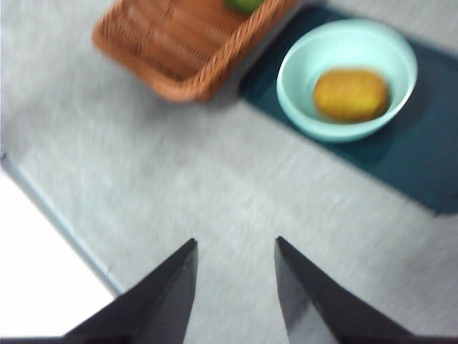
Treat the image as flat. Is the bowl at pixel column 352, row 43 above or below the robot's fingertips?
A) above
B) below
A
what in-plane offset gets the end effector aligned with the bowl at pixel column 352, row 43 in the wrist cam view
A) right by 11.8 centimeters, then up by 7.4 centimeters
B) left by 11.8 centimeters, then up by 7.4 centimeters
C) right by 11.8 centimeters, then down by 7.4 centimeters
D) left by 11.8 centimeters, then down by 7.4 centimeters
A
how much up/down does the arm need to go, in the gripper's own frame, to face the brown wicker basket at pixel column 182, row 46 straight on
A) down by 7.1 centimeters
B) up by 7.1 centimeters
B
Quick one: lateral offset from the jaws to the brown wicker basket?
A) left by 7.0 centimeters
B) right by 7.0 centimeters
A
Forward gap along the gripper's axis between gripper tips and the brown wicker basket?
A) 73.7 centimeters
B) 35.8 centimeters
B
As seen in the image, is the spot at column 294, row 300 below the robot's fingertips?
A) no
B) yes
B
